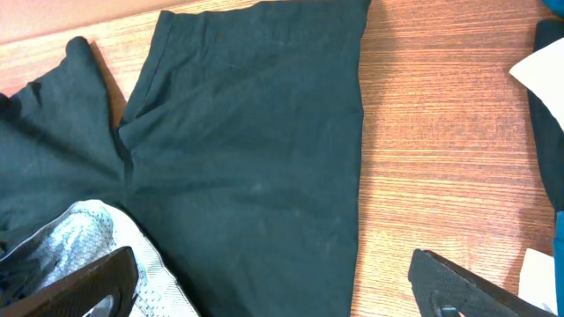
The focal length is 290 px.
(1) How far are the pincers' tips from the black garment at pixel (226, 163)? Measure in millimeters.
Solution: 222
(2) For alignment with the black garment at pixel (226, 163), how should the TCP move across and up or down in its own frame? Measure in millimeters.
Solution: left by 59 and down by 62
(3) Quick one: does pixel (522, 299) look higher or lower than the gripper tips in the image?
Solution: lower
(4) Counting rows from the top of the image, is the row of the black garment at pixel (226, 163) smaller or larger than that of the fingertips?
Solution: smaller
